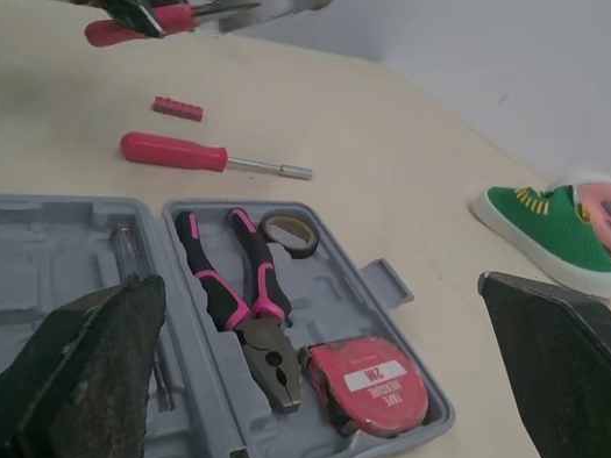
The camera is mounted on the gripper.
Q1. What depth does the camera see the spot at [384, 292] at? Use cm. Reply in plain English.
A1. Roughly 30 cm.

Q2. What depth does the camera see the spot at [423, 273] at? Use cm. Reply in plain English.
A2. Roughly 38 cm.

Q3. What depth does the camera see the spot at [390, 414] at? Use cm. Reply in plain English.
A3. Roughly 23 cm.

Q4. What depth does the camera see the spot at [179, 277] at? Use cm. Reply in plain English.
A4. Roughly 26 cm.

